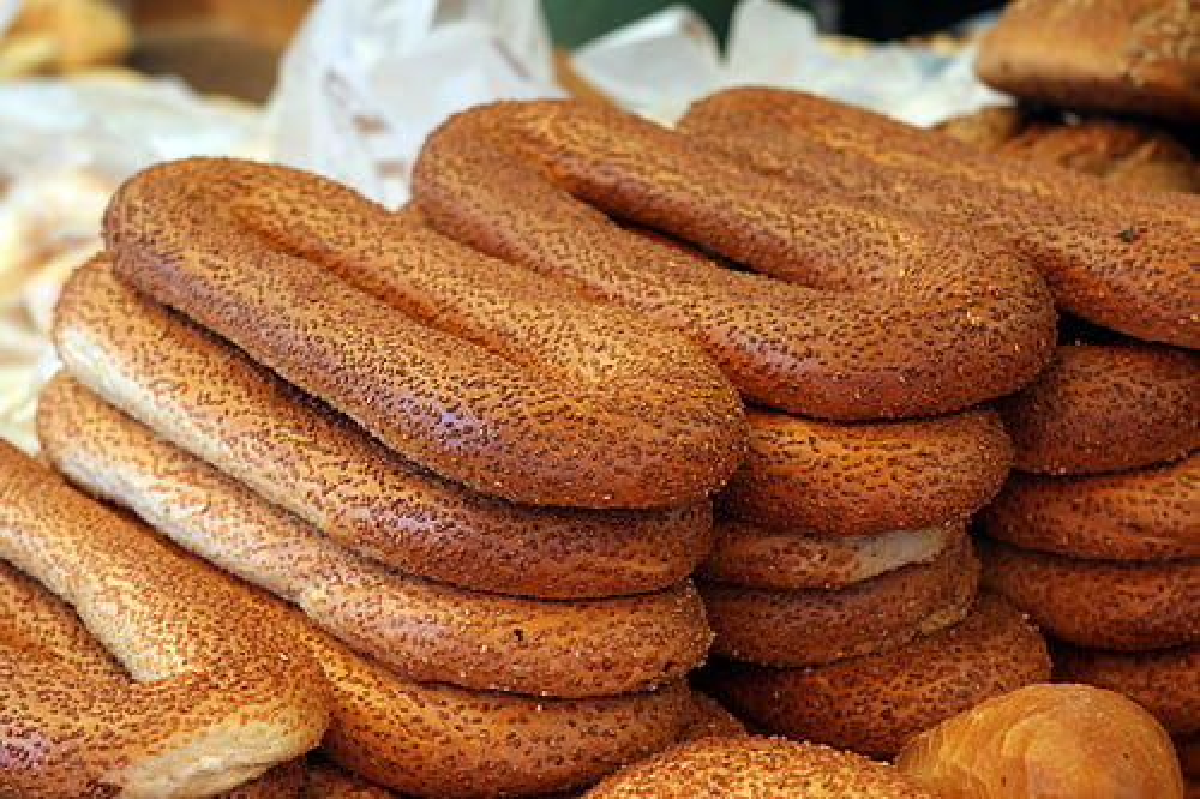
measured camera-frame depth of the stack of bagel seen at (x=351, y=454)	34.7 inches
